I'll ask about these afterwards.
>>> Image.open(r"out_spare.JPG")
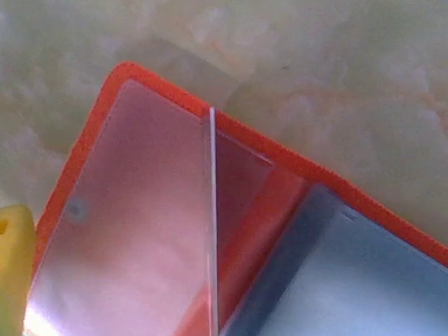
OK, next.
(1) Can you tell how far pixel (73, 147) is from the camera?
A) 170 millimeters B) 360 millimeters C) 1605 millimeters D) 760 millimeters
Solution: A
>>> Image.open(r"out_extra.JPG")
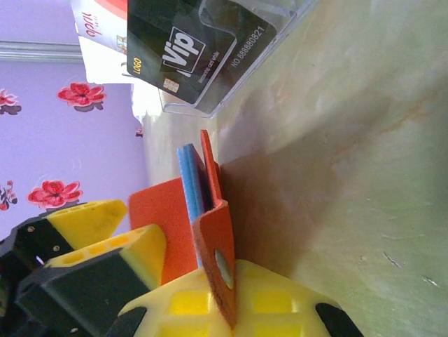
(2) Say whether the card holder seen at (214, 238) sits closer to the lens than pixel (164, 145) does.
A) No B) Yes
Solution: B
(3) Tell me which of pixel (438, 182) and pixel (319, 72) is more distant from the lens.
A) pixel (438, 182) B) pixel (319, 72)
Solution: B
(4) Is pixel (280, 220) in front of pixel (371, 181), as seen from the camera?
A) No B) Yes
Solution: A
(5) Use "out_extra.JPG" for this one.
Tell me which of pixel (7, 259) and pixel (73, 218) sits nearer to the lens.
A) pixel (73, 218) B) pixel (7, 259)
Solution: B
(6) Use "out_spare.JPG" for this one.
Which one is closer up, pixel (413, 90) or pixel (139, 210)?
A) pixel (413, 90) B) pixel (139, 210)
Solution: A
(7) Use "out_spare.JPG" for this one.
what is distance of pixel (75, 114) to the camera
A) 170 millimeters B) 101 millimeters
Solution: A
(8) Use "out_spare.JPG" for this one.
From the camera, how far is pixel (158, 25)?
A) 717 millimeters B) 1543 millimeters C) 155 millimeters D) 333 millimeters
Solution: C
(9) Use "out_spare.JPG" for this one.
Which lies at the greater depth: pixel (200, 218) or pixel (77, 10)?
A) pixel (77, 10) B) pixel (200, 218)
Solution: A
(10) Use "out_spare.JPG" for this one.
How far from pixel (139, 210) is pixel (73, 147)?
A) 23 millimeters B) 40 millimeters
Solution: B
